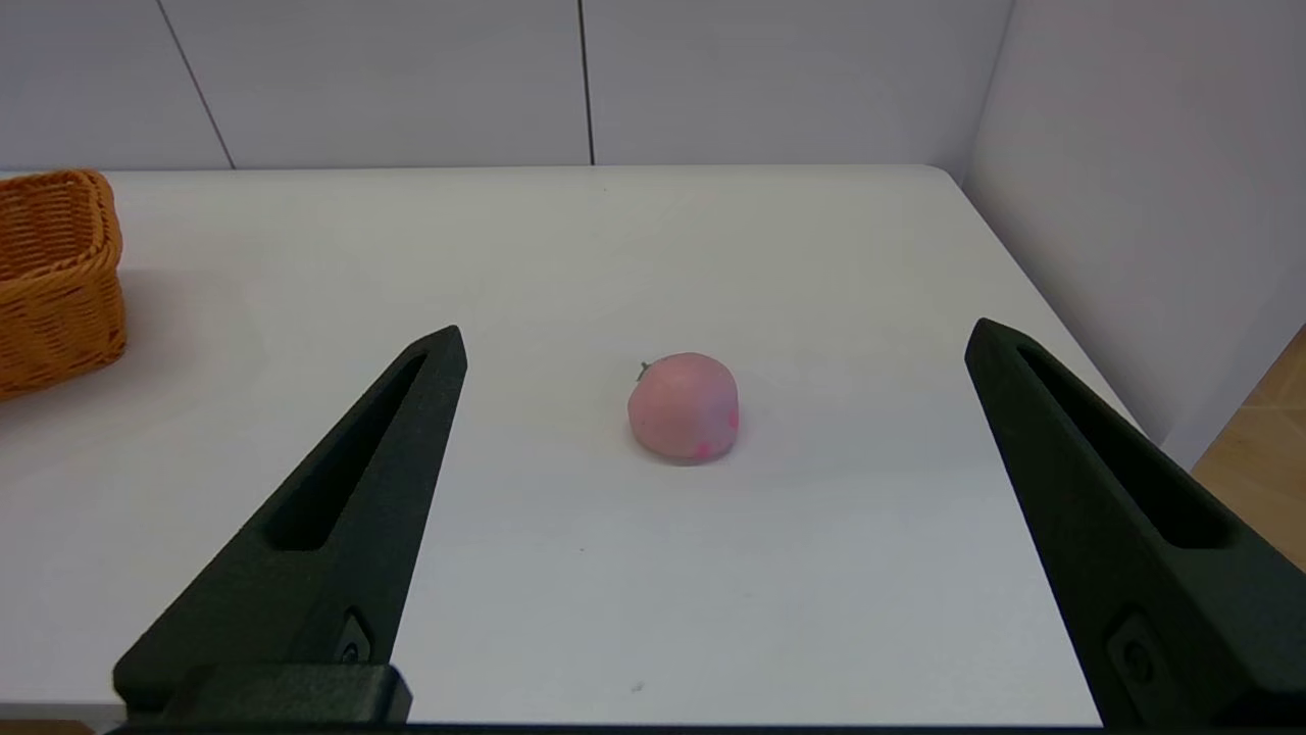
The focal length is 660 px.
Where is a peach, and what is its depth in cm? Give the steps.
Position in the image: (684, 405)
Edges: (627, 416), (739, 402)
Apparent span = sqrt((739 - 627)**2 + (416 - 402)**2) = 113 px
True span ~ 6.0 cm
Depth = focal length * true span / apparent span = 660 * 6.0 / 113 = 35.0 cm
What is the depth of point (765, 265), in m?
0.523
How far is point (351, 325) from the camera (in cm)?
48.3
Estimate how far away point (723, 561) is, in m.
0.315
